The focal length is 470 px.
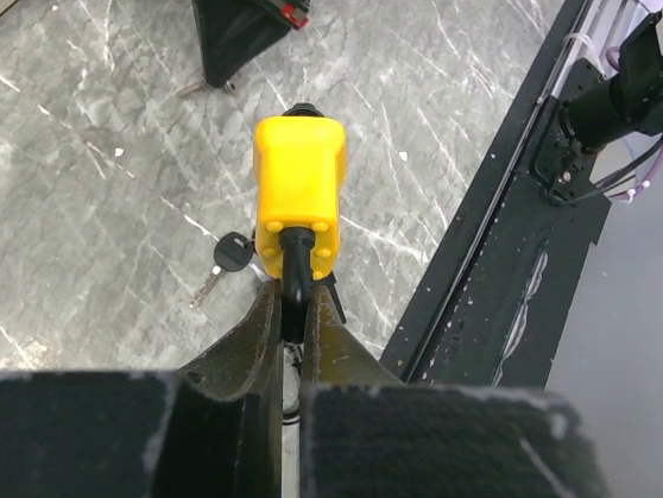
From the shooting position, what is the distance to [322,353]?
0.294ft

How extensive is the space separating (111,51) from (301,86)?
0.506 feet

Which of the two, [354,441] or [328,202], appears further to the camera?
[328,202]

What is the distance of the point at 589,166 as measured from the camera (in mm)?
522

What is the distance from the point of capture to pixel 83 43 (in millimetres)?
338

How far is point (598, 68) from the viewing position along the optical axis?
22.88 inches

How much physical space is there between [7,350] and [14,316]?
0.020 meters

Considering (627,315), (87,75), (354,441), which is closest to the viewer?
(354,441)

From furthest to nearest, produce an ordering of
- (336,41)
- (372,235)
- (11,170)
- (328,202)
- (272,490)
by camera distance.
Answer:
(336,41) → (372,235) → (11,170) → (328,202) → (272,490)

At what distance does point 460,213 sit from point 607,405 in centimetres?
23.9

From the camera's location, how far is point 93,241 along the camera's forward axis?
312mm

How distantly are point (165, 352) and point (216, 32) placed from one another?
219mm

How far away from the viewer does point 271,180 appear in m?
0.130

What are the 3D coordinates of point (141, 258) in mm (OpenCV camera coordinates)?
(-133, 7, 322)

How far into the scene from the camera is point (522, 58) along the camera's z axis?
0.536 meters

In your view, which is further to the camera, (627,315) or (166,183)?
(627,315)

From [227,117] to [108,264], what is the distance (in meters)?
0.148

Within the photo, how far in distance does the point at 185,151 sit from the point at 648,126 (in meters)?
0.431

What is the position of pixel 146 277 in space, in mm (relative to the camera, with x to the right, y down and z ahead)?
(-129, 20, 321)

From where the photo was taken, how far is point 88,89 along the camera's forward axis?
332mm

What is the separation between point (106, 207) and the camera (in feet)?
1.050

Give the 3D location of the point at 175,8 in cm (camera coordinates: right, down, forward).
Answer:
(-12.9, -19.8, 37.4)

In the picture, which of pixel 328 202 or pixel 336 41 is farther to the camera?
pixel 336 41
